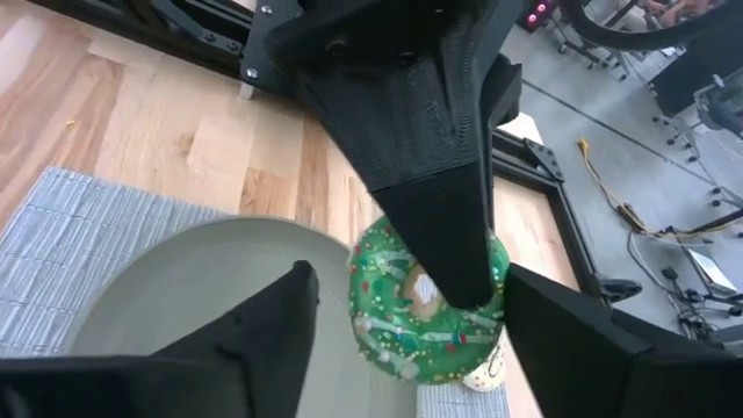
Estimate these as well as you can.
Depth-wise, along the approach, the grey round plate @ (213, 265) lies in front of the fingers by five inches.
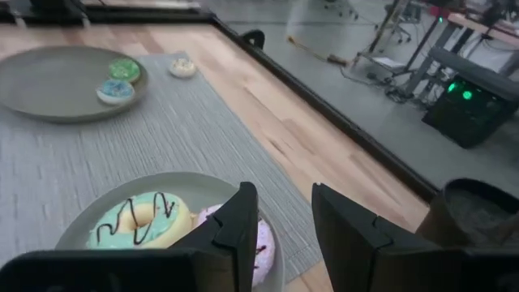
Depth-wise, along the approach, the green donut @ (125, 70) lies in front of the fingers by fourteen inches.
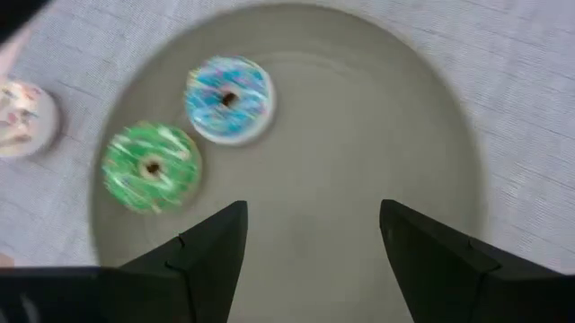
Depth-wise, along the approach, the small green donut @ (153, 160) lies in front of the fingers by two inches.
